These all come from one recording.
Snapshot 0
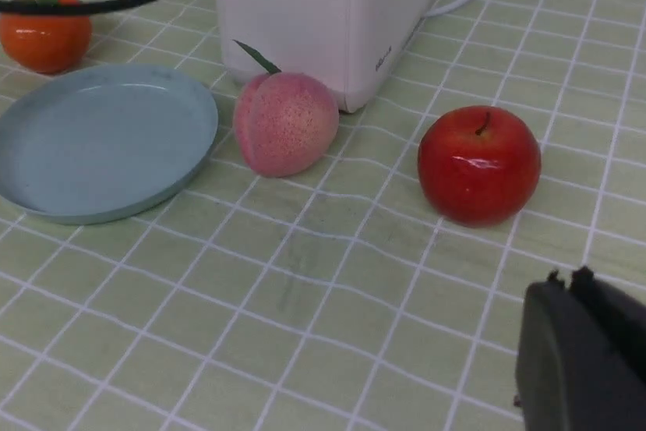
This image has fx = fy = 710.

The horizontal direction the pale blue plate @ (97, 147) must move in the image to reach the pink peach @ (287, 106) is right.
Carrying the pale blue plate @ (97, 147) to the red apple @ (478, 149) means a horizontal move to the right in the frame.
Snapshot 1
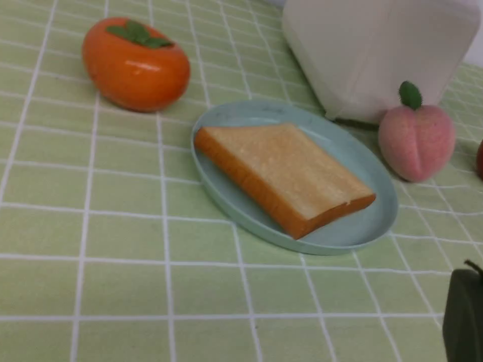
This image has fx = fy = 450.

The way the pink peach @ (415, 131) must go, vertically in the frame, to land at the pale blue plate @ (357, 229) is down.
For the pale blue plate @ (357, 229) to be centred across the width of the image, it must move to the left.
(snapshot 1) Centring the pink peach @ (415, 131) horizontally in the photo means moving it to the left.
